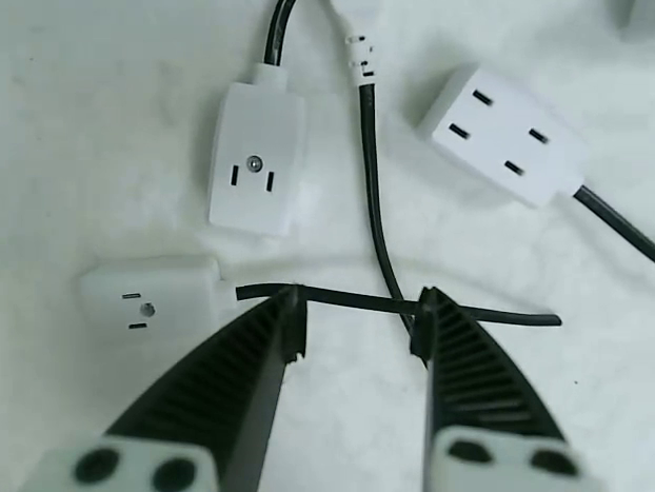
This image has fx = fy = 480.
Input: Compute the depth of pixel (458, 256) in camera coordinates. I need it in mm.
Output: Around 187 mm.
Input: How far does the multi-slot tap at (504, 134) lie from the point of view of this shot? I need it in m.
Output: I'd estimate 0.152 m.
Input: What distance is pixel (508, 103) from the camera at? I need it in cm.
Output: Maybe 15.0 cm.
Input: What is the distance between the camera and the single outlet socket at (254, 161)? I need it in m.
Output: It's about 0.159 m away.
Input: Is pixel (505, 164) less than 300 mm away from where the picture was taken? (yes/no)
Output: Yes
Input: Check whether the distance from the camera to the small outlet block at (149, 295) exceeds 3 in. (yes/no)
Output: Yes
